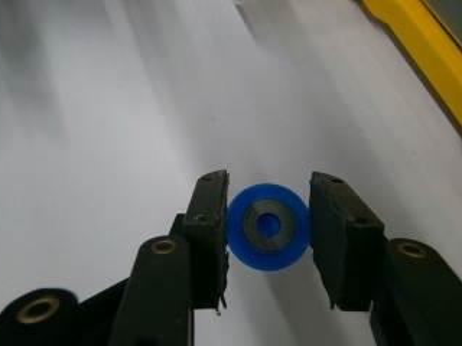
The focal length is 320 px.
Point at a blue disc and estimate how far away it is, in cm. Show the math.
Position in the image: (269, 221)
Opposite edges: (268, 183), (268, 270)
Apparent size = 270 - 183 = 87 px
Physical size ≈ 2.4 cm
Depth = focal length * physical size / apparent size = 320 * 2.4 / 87 = 8.8 cm
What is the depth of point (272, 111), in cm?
16.9
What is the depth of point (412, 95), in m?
0.17
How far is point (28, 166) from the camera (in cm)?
16.0
